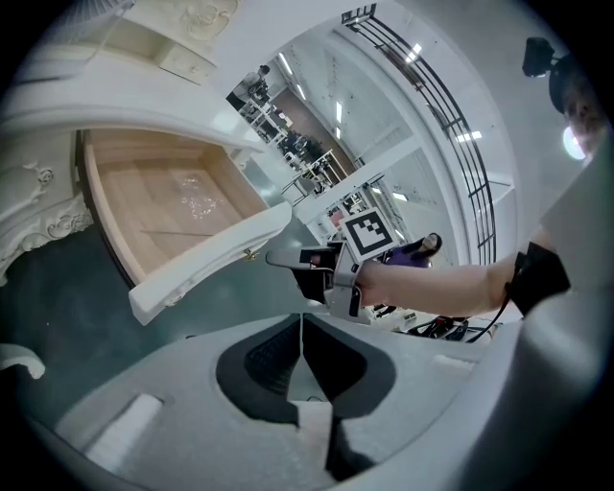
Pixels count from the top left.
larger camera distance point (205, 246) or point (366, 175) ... Point (366, 175).
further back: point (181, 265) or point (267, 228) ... Point (267, 228).
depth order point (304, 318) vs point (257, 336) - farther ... Point (304, 318).
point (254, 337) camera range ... 3 inches.
